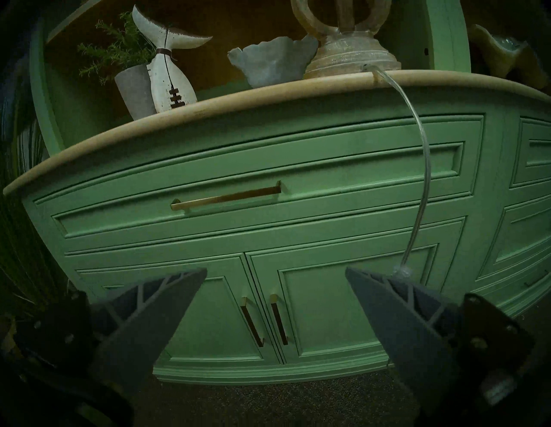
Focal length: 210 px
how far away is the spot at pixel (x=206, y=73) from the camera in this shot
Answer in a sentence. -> Looking through the camera, the spot at pixel (x=206, y=73) is about 56.8 centimeters away.
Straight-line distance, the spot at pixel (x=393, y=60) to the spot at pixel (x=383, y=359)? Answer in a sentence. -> A straight line from the spot at pixel (x=393, y=60) to the spot at pixel (x=383, y=359) would be 73.4 centimeters long.
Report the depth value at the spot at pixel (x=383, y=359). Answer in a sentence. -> The camera sees the spot at pixel (x=383, y=359) at a depth of 55.8 centimeters.
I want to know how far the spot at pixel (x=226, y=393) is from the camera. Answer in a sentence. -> The spot at pixel (x=226, y=393) is at a depth of 60.6 centimeters.
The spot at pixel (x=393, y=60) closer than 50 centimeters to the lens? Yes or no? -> yes
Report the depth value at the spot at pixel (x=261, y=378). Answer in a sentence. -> The distance from the camera to the spot at pixel (x=261, y=378) is 59.4 centimeters.
